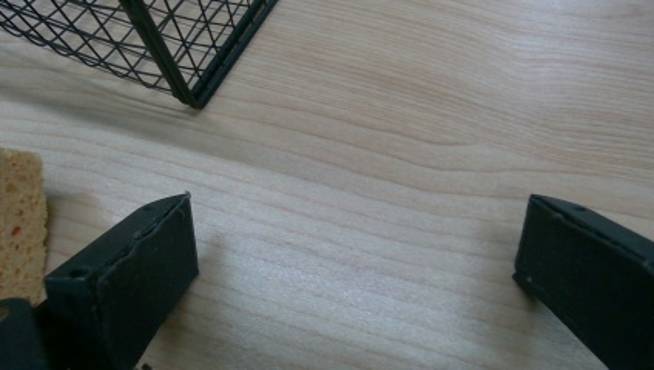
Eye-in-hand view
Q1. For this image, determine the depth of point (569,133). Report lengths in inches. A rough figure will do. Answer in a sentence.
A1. From the viewpoint of this photo, point (569,133) is 5 in away.

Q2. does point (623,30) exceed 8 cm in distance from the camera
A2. Yes

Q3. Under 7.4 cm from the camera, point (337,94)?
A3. No

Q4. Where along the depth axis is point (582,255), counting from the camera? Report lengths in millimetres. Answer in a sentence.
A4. Point (582,255) appears at a camera distance of 66 mm.

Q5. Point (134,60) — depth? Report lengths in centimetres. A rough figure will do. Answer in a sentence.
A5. Seen from the camera, point (134,60) lies at a depth of 13 cm.

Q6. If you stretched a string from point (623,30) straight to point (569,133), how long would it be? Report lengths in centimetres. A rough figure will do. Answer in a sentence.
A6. The Euclidean distance from point (623,30) to point (569,133) measures 7 cm.

